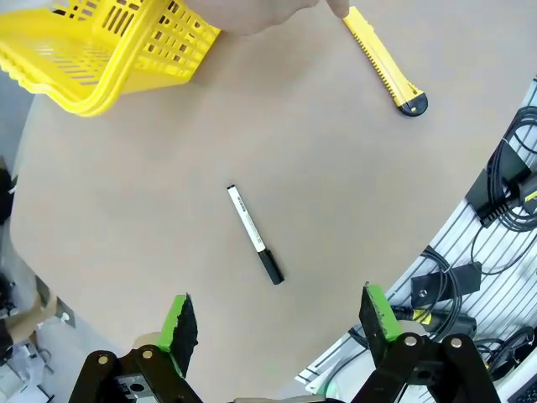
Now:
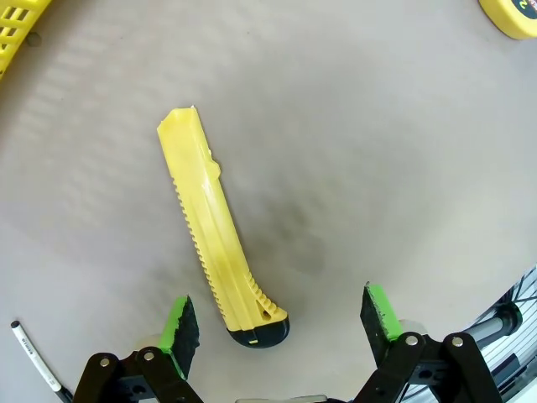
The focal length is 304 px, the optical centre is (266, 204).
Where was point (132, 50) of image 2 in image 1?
out of view
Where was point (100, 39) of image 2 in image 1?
out of view
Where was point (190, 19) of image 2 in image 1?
out of view
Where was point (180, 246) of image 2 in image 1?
[363, 69]
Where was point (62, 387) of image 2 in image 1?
[267, 247]
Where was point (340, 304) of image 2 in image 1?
[446, 89]
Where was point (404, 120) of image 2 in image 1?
[435, 0]
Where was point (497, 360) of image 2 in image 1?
out of view
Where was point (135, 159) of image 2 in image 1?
[332, 33]
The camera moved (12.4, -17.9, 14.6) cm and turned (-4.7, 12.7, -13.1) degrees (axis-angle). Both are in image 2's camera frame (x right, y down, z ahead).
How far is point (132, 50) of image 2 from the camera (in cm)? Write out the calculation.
In image 1: out of view, so can't triangulate
Depth ≈ 13.3 cm
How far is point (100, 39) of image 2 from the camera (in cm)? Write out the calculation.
In image 1: out of view, so can't triangulate
Depth ≈ 13.0 cm
